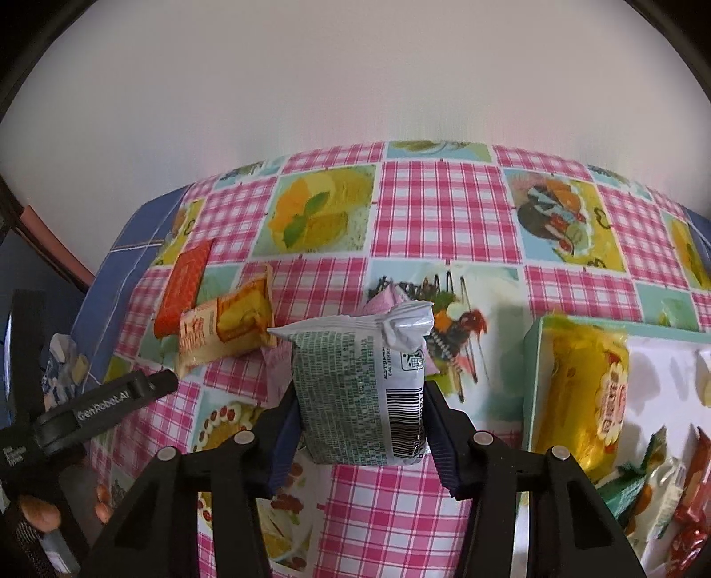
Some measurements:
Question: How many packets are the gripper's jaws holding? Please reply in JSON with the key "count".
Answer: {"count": 1}

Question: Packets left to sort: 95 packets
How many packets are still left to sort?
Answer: There are 95 packets left to sort.

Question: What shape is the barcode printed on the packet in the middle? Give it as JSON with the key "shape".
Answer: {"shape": "rectangle"}

Question: delta depth the teal-rimmed white tray at (531,378) vs the yellow packet at (582,391)?
Answer: Relative to the camera, the teal-rimmed white tray at (531,378) is deeper than the yellow packet at (582,391) by 3.0cm.

Question: How far does the pink packet at (277,360) sit from the yellow packet at (582,391)?
Answer: A straight line from the yellow packet at (582,391) to the pink packet at (277,360) would be 16.9cm long.

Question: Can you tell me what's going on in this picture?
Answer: A black gripper holds a wrapped packet above a table with a checked, food-patterned cloth, with more packets lying on the table and in a tray on the right.

